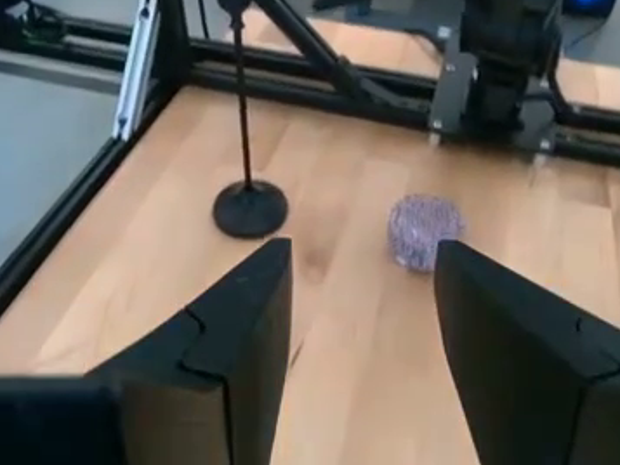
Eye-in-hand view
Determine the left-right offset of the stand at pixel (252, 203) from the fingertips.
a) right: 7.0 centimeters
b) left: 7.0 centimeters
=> b) left: 7.0 centimeters
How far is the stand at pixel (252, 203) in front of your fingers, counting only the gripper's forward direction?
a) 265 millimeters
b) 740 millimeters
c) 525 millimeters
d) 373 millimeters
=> d) 373 millimeters
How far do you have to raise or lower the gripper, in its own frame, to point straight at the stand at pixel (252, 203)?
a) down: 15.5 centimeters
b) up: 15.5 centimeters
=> a) down: 15.5 centimeters
